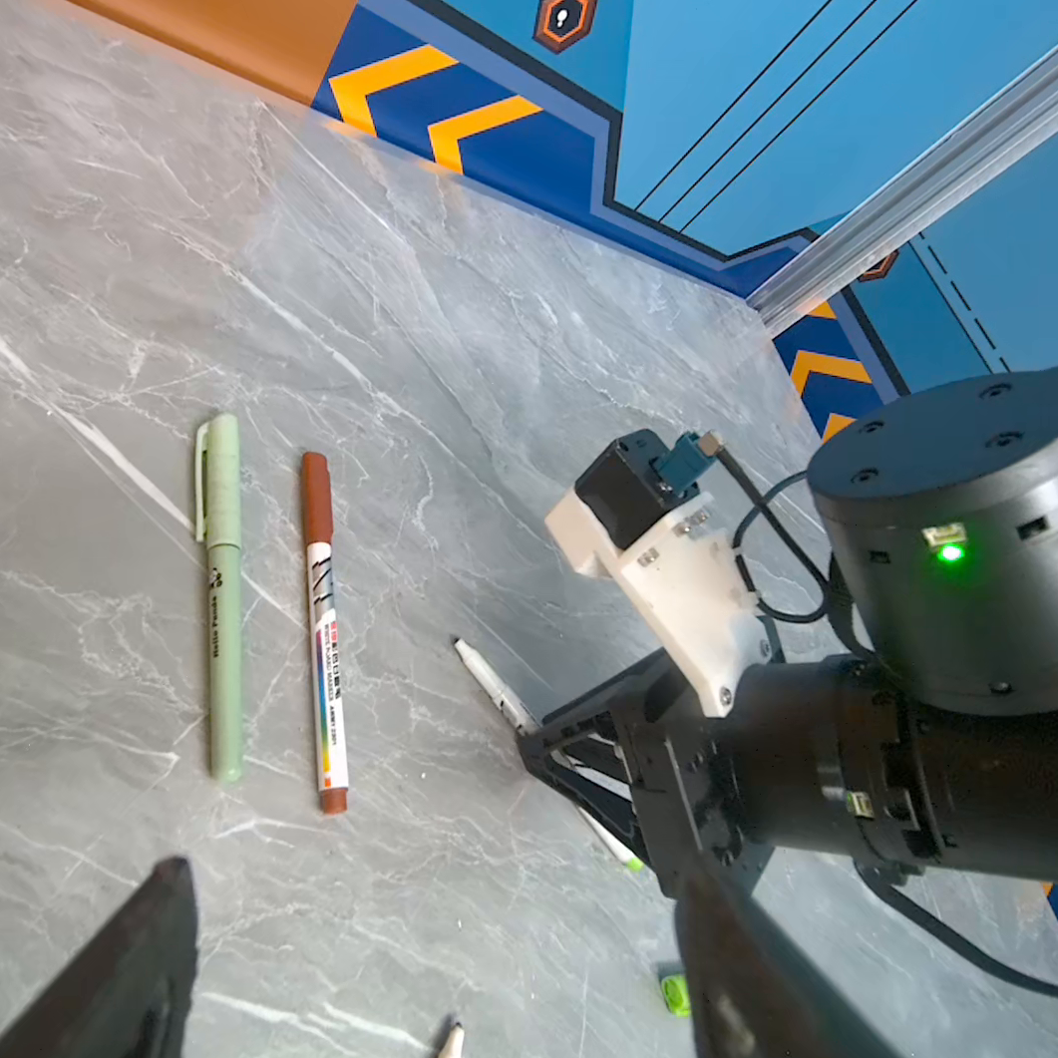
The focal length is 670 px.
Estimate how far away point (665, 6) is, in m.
0.473
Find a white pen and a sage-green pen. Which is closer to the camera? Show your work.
White pen: pixel (488, 678), depth ~ 30.8 cm
Sage-green pen: pixel (215, 462), depth ~ 27.3 cm
Depths: 27.3 < 30.8
Answer: sage-green pen
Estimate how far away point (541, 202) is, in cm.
59.7
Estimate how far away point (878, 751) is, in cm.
19.2
